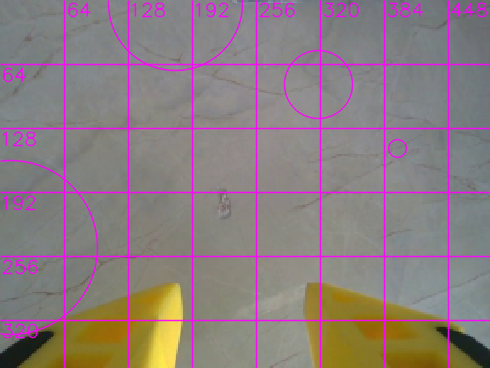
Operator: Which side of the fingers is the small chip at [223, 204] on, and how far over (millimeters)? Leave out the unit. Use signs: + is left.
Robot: +8
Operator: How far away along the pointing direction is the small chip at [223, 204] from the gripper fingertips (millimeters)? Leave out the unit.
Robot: 37
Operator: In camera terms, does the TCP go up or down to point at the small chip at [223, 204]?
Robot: up
